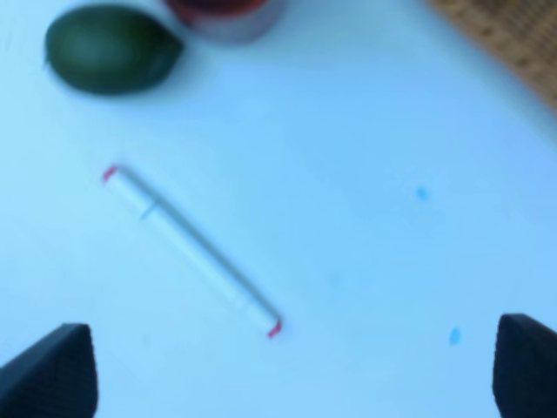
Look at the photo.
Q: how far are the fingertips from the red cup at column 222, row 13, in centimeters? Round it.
Approximately 21 cm.
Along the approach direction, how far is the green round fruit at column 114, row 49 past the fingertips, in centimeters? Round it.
Approximately 20 cm.
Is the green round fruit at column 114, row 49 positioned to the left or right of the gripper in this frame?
Left.
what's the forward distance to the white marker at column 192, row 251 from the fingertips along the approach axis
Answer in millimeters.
Approximately 210 mm.
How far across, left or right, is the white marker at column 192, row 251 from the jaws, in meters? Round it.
Left by 0.06 m.
